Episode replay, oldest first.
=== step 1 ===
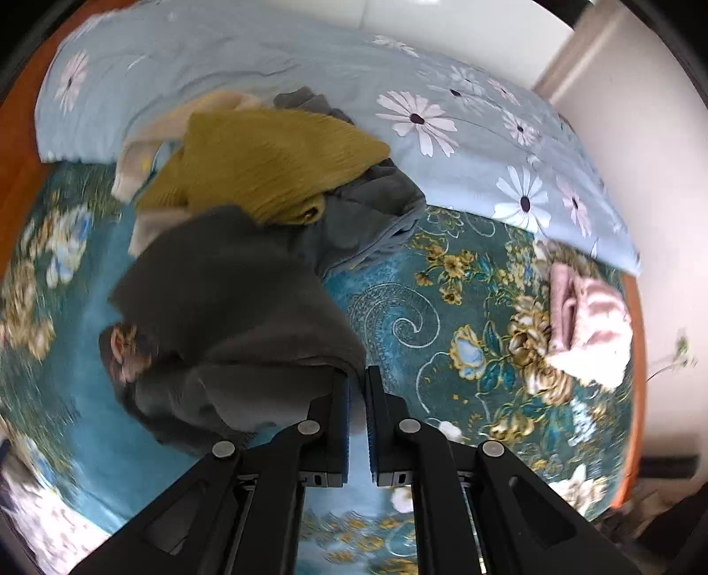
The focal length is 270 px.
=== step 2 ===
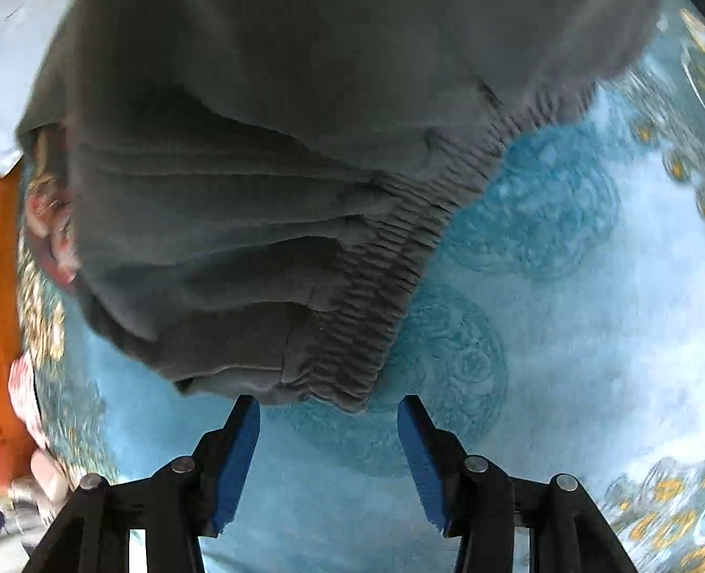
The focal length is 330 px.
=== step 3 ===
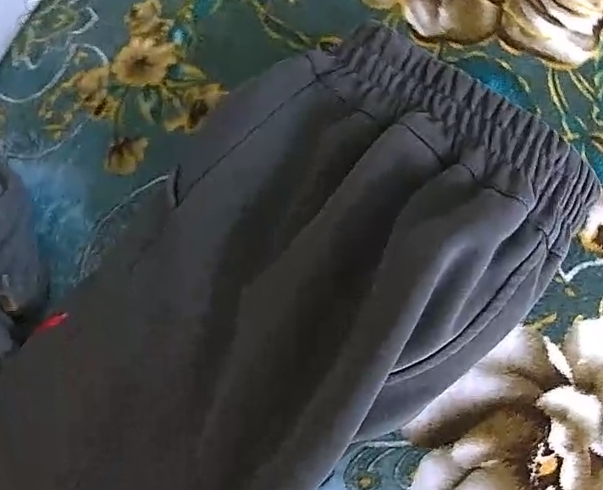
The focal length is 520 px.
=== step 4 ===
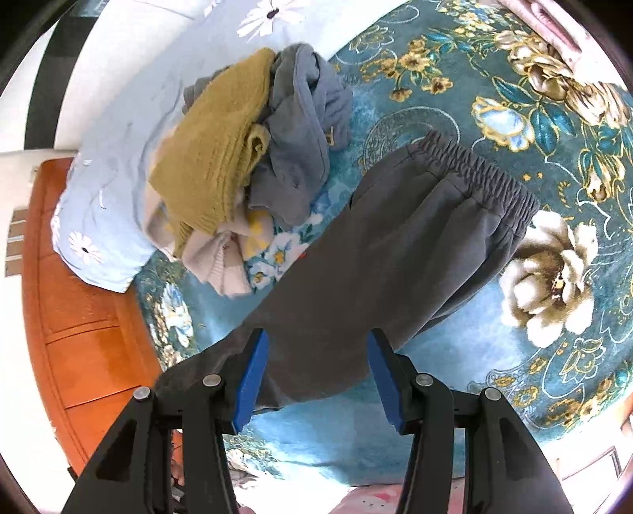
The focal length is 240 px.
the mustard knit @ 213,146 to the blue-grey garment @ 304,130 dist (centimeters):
14
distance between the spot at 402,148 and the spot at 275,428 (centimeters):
57
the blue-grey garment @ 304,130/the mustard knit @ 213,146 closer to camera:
blue-grey garment
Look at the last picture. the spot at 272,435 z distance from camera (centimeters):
47
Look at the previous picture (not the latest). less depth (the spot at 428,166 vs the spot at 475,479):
spot at 428,166
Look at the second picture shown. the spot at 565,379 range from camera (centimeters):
15
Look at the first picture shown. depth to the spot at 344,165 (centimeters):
37
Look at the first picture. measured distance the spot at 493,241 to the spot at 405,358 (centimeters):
30
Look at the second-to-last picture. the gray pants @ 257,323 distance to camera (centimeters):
23
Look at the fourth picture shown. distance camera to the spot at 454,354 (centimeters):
26
